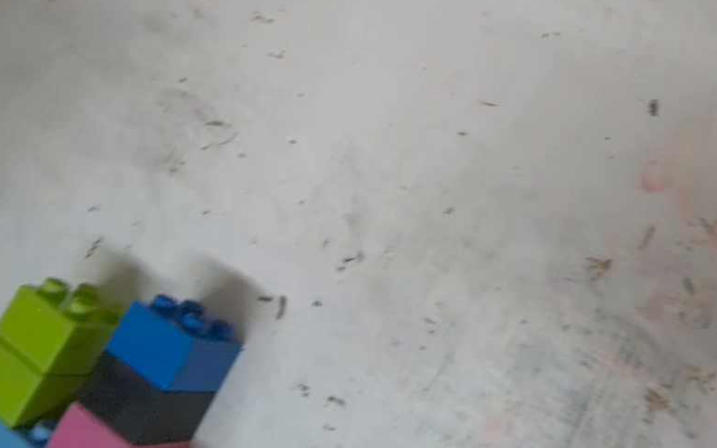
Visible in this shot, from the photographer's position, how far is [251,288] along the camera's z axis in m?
0.282

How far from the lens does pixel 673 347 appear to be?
211 mm

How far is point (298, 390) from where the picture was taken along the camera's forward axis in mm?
263

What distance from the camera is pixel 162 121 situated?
0.320m

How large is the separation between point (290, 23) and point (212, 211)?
0.090 metres

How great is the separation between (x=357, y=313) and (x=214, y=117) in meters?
0.115

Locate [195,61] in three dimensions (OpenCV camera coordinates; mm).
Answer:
(-75, -75, 322)

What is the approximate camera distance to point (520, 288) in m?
0.237

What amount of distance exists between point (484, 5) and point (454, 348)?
14.2 cm

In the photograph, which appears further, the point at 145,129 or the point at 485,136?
the point at 145,129

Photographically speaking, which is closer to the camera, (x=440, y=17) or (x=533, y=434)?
(x=533, y=434)

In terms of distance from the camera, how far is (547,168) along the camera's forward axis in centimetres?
24.4

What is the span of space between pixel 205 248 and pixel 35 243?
86mm

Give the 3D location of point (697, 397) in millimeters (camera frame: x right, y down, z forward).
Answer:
(119, 58, 205)

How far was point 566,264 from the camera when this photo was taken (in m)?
0.233

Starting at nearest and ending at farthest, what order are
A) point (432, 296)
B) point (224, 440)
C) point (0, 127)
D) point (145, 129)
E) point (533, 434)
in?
point (533, 434) < point (432, 296) < point (224, 440) < point (145, 129) < point (0, 127)

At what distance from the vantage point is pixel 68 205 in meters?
0.327

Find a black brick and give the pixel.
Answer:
[139, 400]
